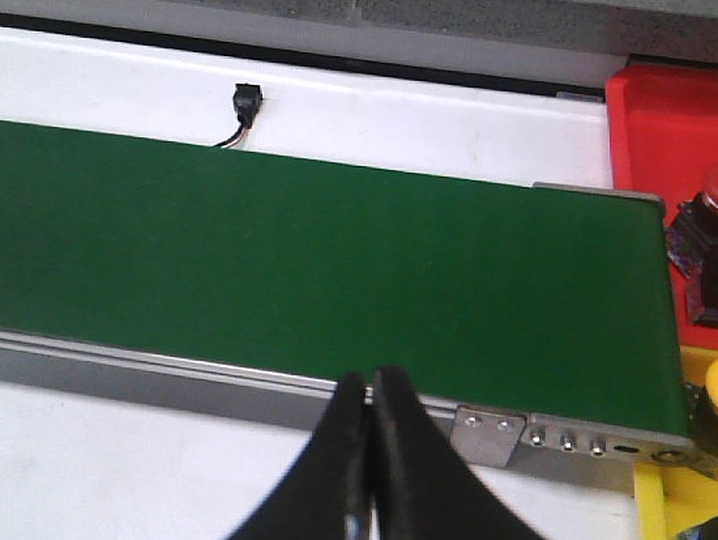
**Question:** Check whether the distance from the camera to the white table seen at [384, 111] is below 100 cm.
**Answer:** Yes

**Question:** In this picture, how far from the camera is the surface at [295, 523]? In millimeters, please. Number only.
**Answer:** 70

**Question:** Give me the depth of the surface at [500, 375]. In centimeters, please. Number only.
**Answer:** 32.1

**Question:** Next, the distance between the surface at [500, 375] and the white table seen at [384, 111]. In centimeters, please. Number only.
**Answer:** 28.6

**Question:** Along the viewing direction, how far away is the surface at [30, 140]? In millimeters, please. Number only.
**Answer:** 416

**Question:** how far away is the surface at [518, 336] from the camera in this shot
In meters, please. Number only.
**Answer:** 0.334

